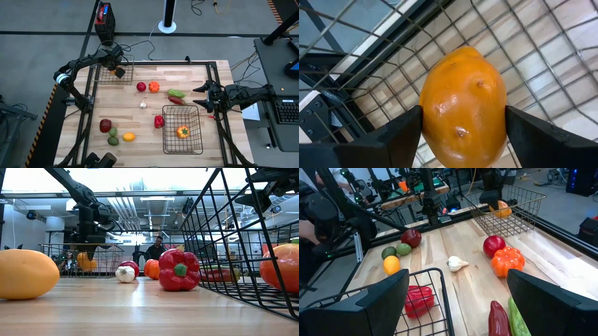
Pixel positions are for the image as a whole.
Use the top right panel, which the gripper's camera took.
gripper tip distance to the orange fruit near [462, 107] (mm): 24
